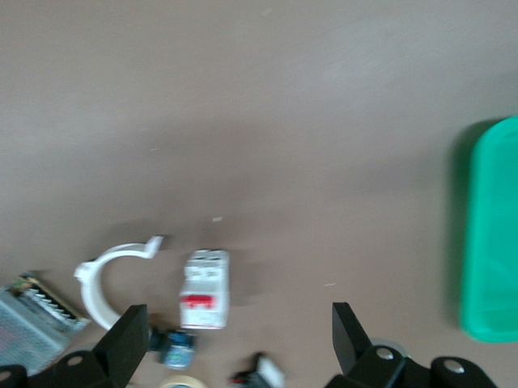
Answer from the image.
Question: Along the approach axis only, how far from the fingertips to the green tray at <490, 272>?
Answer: 20.0 centimeters or so.

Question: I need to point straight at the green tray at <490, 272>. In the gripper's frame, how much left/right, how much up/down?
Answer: You'd move 28.8 centimeters to the right and 5.7 centimeters down.

